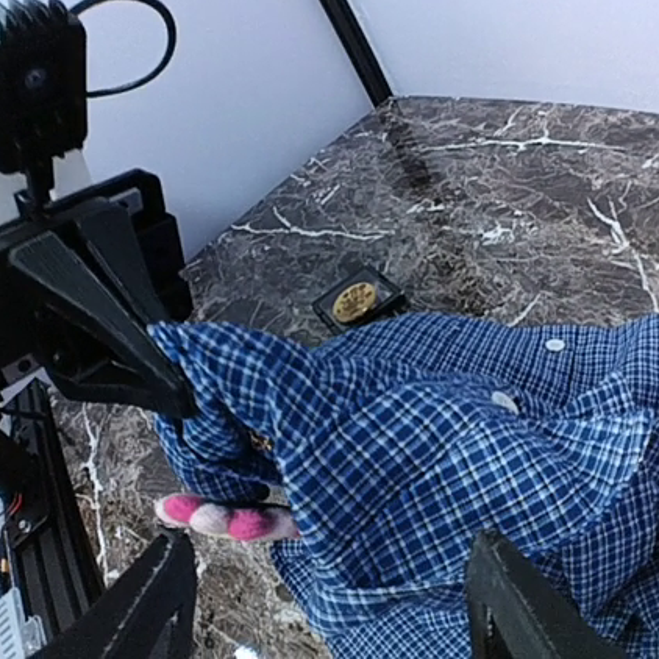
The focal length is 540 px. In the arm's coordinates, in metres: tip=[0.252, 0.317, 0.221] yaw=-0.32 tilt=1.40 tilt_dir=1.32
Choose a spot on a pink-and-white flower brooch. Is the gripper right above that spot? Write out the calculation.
Pink-and-white flower brooch: at (224, 520)
Going straight down, the gripper lands: below the image
Error right in the image ≈ -0.066 m
Error up in the image ≈ 0.048 m
Image right, in the arm's axes = (cos(yaw), sin(yaw)) = (cos(-0.32), sin(-0.32)) = (0.949, -0.315)
Image up, in the arm's axes = (-sin(yaw), cos(yaw)) = (0.315, 0.949)
Move = error right · image right + error up · image up = -0.066 · (0.949, -0.315) + 0.048 · (0.315, 0.949) = (-0.048, 0.066) m
New position = tip + move = (0.252, 0.317) + (-0.048, 0.066) = (0.204, 0.383) m
Distance to move = √((-0.048)² + 0.066²) = 0.082 m
Lined up (within 0.02 m)? 0.082 ≥ 0.02, so no
